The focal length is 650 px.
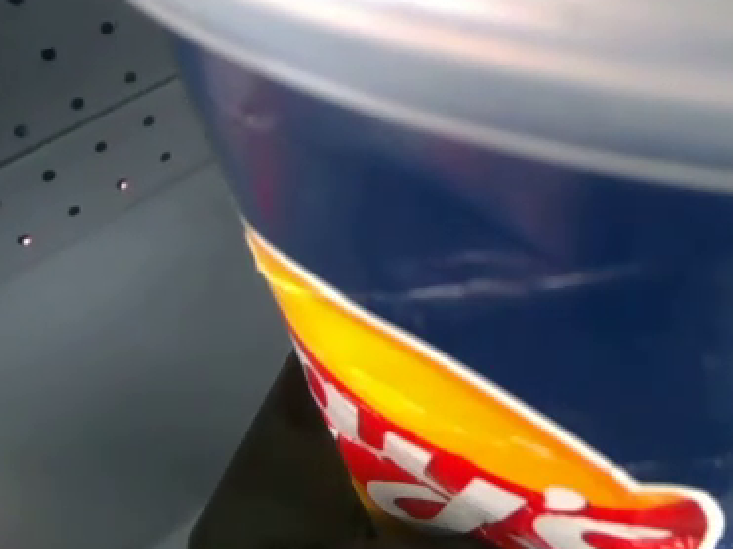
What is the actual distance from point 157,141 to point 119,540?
169mm

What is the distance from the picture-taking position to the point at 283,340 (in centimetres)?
28.0

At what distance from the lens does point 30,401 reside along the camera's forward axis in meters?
0.265

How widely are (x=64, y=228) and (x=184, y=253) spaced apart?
0.051m

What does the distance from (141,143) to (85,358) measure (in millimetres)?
97

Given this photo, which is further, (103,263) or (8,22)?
(103,263)

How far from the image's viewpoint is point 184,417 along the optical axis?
0.853 feet

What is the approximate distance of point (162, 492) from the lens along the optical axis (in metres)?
0.243

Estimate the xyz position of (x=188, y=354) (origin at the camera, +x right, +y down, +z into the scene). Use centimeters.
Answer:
(-7.1, 3.3, 27.6)

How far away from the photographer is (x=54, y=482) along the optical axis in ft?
0.809

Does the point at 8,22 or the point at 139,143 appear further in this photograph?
the point at 139,143

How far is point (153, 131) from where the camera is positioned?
30.6 centimetres

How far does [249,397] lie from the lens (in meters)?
0.265

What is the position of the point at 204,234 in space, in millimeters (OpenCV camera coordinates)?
(-73, -19, 311)

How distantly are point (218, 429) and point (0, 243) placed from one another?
0.121 metres

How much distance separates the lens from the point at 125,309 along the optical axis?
0.289 metres

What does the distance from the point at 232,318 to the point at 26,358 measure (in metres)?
0.079

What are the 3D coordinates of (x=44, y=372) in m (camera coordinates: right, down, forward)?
(-0.124, 0.038, 0.272)

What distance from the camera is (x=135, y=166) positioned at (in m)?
0.309
